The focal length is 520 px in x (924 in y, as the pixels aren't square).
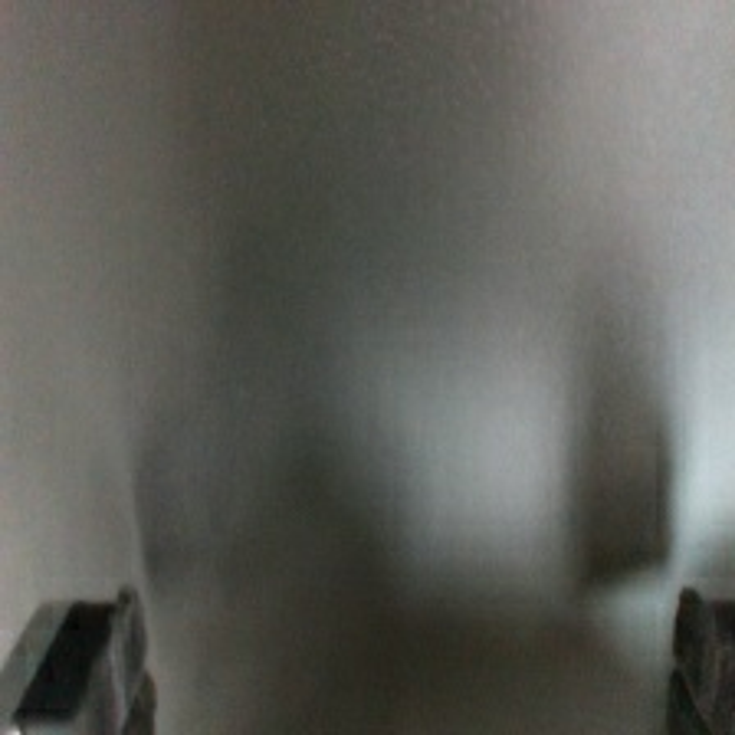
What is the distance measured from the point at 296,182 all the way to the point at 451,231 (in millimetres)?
24

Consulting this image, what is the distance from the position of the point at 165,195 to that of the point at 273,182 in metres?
0.016

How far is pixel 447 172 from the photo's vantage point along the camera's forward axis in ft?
0.254

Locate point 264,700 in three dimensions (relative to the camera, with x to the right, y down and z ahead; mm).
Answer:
(-20, 35, 95)

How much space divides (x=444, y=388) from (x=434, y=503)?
0.039 feet

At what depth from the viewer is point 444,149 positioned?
7.7cm

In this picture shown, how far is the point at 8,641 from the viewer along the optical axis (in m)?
0.091

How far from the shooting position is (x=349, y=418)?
0.085 metres

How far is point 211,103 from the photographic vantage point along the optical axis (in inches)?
2.93

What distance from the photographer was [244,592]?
0.297 feet

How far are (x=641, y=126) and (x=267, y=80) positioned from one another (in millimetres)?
55

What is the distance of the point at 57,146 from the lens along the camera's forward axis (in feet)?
0.246

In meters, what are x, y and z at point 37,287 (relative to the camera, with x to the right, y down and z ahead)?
(-0.051, -0.006, 0.079)

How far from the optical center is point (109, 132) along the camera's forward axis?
0.075 meters

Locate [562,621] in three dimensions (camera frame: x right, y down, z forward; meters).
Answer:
(0.034, 0.026, 0.094)

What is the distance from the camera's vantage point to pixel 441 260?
0.263 feet

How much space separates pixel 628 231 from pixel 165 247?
7.1cm

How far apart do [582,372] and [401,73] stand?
0.040m
